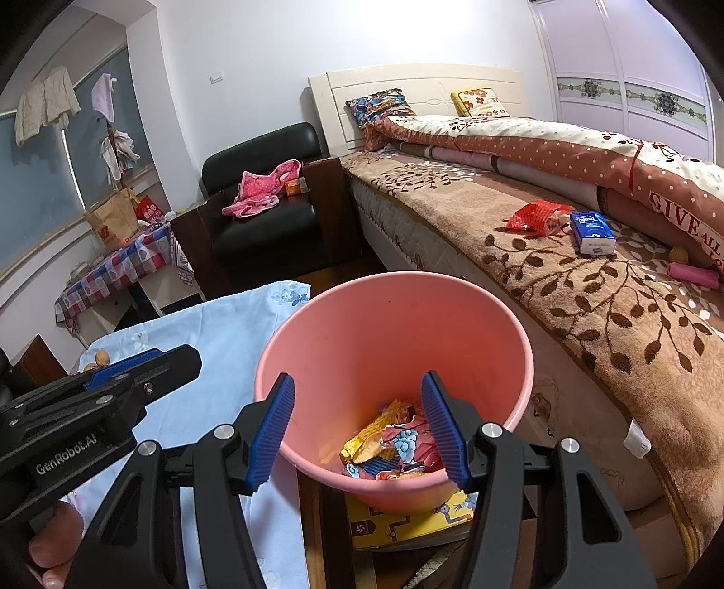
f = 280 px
- Euclidean distance the surface at (254, 160) to the surface at (320, 166): 0.6 meters
- camera depth of the surface at (293, 320): 0.3 meters
- depth to the surface at (273, 153): 1.5 meters
- the surface at (216, 175) camera distance: 1.5 meters
- the surface at (254, 160) observed depth: 1.5 meters
